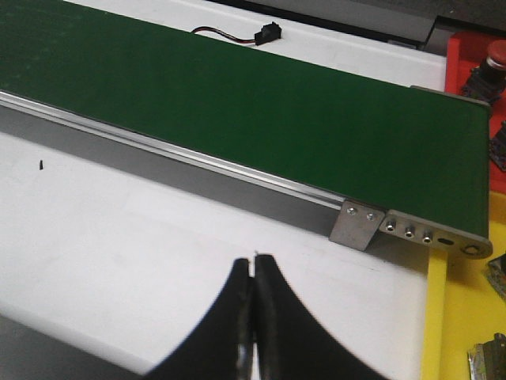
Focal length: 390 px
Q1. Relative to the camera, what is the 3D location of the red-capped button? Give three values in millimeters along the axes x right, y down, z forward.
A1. (260, -139, 416)

